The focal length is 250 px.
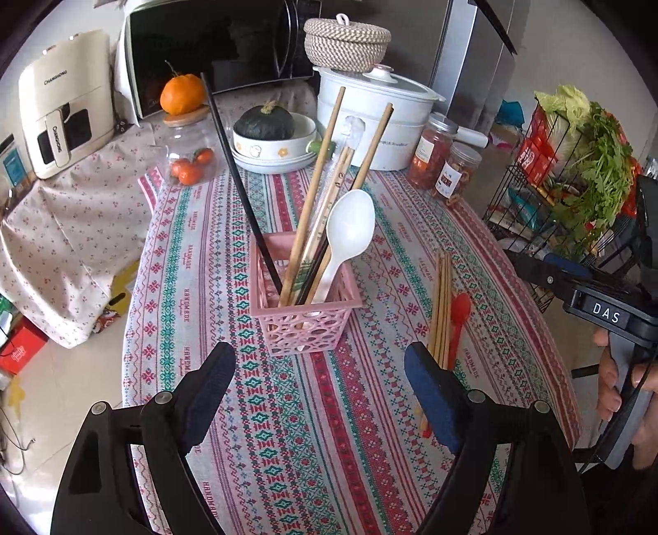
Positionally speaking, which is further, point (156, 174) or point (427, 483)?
point (156, 174)

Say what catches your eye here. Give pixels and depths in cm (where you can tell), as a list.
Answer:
- air fryer (66, 103)
- white spoon (350, 234): 18.3 cm
- pink lattice basket (306, 319)

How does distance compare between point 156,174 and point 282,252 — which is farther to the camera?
point 156,174

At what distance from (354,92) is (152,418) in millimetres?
449

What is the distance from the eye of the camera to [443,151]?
37.1cm

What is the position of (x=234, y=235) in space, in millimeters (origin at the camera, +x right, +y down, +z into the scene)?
(-118, -57, 325)

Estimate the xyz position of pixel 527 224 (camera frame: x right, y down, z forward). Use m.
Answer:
(0.465, -0.119, 0.420)

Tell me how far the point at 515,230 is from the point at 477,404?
60.0cm

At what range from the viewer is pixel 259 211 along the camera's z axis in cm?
35.9

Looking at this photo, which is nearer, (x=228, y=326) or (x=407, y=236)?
(x=228, y=326)

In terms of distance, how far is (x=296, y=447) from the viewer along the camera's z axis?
19.3cm

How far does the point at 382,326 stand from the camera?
0.904 feet

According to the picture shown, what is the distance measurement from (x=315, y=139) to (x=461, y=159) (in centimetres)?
25.6

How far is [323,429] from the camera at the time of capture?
0.206 m

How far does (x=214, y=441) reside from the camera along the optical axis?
0.608ft

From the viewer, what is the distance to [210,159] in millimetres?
418

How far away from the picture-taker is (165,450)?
0.154 ft

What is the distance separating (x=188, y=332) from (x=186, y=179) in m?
0.277
